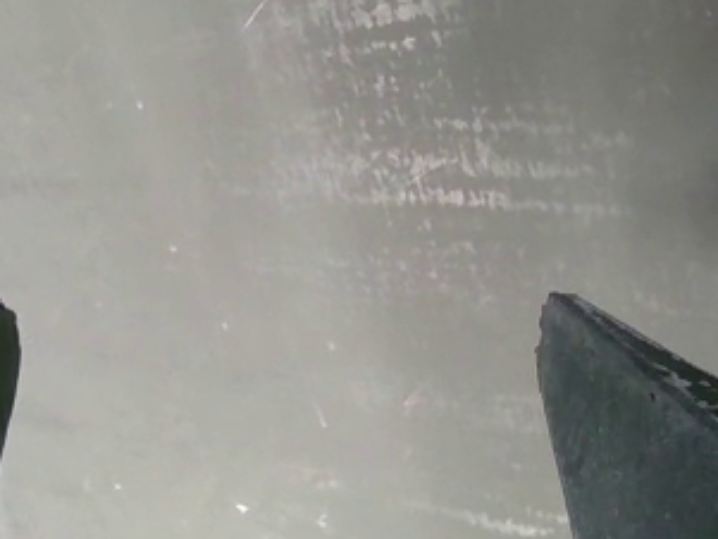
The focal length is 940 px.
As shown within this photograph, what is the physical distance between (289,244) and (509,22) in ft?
0.252

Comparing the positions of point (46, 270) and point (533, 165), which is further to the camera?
point (46, 270)

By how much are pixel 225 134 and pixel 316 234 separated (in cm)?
3.1

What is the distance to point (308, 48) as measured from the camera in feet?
0.609

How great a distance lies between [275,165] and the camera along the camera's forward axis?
0.205 m

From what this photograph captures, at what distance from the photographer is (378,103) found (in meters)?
0.183

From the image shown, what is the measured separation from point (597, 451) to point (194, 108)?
12.4 centimetres

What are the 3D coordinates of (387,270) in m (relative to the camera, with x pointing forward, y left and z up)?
(0.203, -0.006, 0.000)

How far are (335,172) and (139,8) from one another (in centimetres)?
5.9

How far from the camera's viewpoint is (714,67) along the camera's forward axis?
14.8 centimetres

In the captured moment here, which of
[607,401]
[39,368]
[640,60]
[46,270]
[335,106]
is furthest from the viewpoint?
[39,368]

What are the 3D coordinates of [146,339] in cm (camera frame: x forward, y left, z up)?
(26.0, 5.9, -1.9)

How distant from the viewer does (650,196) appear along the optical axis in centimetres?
16.4

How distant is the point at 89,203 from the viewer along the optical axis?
0.246m

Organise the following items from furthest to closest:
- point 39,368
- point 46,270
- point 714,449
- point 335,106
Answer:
point 39,368, point 46,270, point 335,106, point 714,449

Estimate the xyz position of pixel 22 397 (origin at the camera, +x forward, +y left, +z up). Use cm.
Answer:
(31.3, 11.4, -4.3)

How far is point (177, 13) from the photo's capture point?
0.199 m

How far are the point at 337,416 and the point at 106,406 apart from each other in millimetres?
91

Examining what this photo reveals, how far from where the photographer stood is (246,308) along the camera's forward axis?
232mm

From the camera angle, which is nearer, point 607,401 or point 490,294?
point 607,401

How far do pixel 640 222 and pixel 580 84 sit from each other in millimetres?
27

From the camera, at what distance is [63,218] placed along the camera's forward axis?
0.255 m

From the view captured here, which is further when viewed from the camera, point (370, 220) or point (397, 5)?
point (370, 220)
